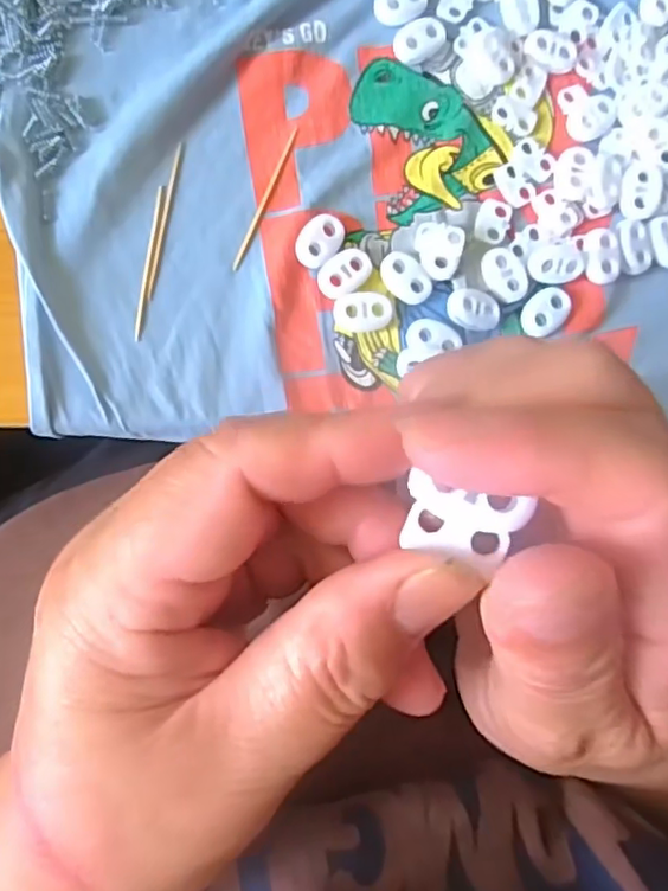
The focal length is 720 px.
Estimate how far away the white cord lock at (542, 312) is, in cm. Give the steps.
Opposite edges: (520, 312), (571, 312)
Physical size ≈ 2.0 cm
Apparent size = 571 − 520 = 51 px
Depth = focal length × physical size / apparent size = 720 × 2.0 / 51 = 28.2 cm
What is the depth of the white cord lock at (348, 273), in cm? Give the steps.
Opposite edges: (319, 289), (368, 255)
Physical size ≈ 2.3 cm
Apparent size = √((368 − 319)² + (289 − 255)²) = 60 px
Depth = focal length × physical size / apparent size = 720 × 2.3 / 60 = 27.6 cm
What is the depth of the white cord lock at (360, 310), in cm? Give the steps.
Opposite edges: (332, 312), (394, 312)
Physical size ≈ 2.4 cm
Apparent size = 394 − 332 = 62 px
Depth = focal length × physical size / apparent size = 720 × 2.4 / 62 = 27.9 cm
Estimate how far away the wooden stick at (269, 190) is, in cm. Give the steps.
Opposite edges: (297, 127), (234, 271)
Physical size ≈ 6.1 cm
Apparent size = √((297 − 234)² + (271 − 127)²) = 157 px
Depth = focal length × physical size / apparent size = 720 × 6.1 / 157 = 28.0 cm
